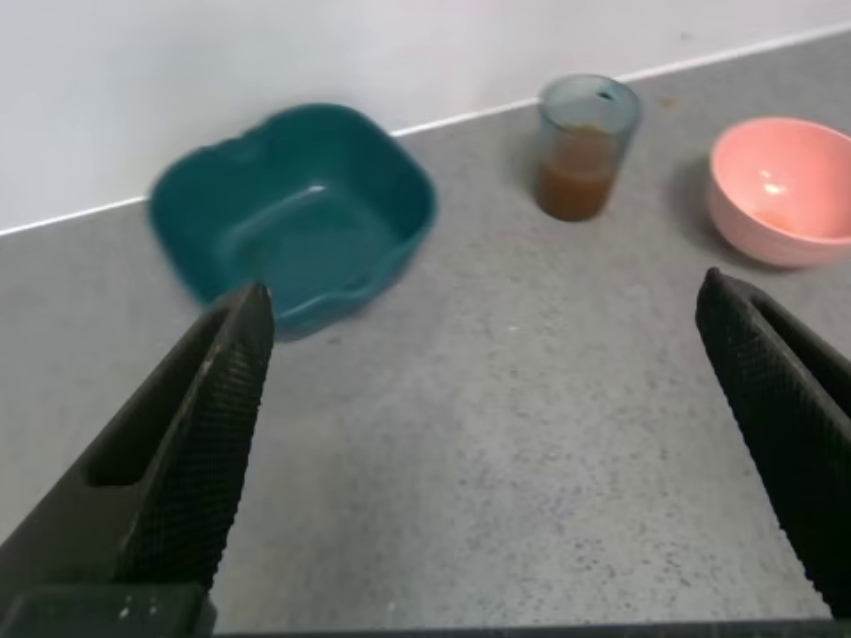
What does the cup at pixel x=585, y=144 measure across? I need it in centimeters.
7.4 cm.
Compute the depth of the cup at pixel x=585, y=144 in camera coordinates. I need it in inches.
18.2 in.
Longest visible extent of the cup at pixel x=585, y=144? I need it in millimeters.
125 mm.
